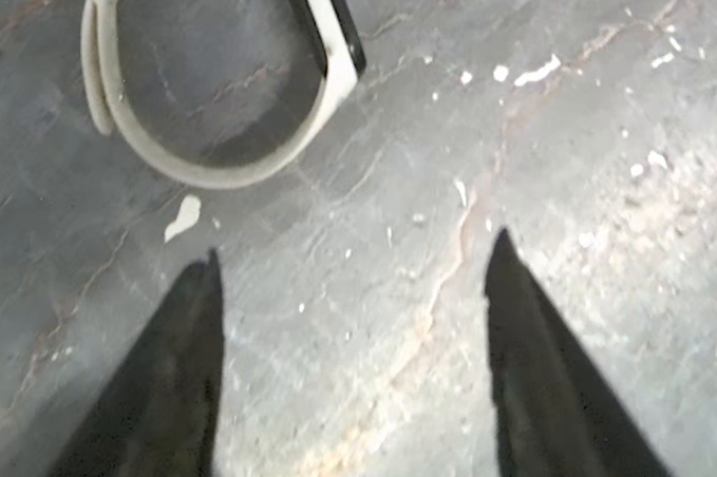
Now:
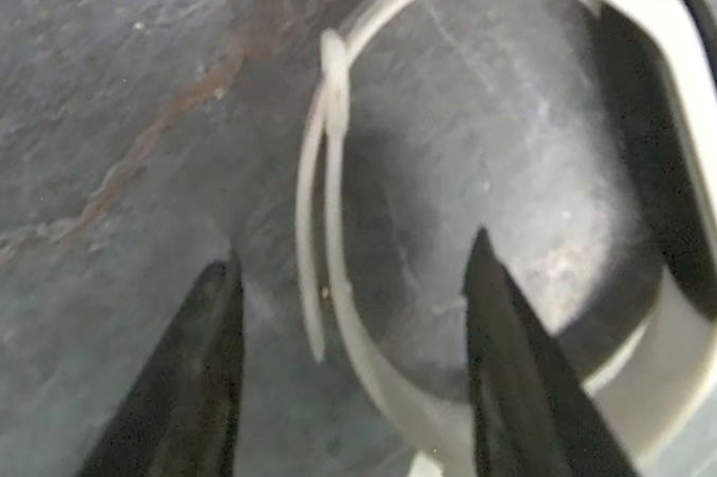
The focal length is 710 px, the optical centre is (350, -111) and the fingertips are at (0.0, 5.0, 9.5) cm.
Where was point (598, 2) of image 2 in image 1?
out of view
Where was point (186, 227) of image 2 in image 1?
[31, 83]
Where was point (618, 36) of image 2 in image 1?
out of view
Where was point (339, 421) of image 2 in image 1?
[134, 186]
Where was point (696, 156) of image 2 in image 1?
out of view
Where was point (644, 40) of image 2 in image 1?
out of view
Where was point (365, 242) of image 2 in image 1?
[141, 78]
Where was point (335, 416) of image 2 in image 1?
[131, 183]
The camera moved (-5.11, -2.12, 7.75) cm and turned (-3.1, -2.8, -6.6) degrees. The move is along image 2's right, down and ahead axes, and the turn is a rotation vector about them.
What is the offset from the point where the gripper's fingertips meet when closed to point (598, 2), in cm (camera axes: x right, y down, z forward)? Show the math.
Match in image 1: out of view, so can't triangulate
Depth by eye ≈ 11.1 cm
Right of the camera ≈ 3.9 cm
Down from the camera ≈ 1.6 cm
From the fingertips = (right, down, depth) - fingertips = (3.9, 1.6, 11.1) - (0.0, 5.0, 9.5) = (3.9, -3.4, 1.6) cm
Between the fingers? no
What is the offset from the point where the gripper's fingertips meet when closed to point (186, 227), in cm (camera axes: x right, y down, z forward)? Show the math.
Match in image 1: (31, 83)
Lens distortion: small
Corrected for the turn = (31, 83) rotated by (3.1, 2.8, 6.6) degrees = (58, 4)
Parallax in y = 4 - 227 = -223 px
Pixels from centre = 4 - (-111) = 115 px
Depth = (focal length × move down - pixels from centre × move ahead) / parallax = (710 × (-2.12) - 115 × 7.75) / (-223) = (-1505.2 - 891.25) / (-223) = -2396.45 / (-223) = 10.7 cm
Right of the camera ≈ -2.5 cm
Down from the camera ≈ 4.8 cm
From the fingertips = (right, down, depth) - fingertips = (-2.5, 4.8, 10.7) - (0.0, 5.0, 9.5) = (-2.5, -0.2, 1.2) cm
Between the fingers? maybe
